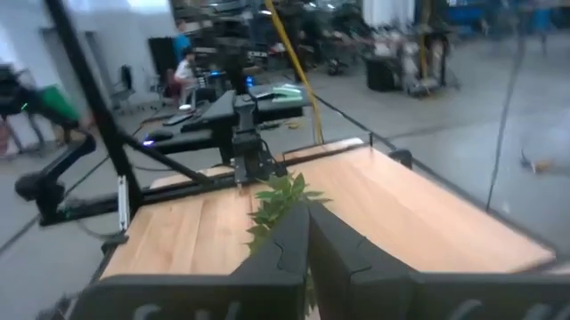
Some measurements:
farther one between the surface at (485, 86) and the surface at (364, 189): The surface at (485, 86).
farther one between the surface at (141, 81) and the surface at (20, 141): The surface at (141, 81).
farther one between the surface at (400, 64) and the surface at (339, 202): The surface at (400, 64).
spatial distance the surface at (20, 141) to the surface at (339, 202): 20.5 feet.
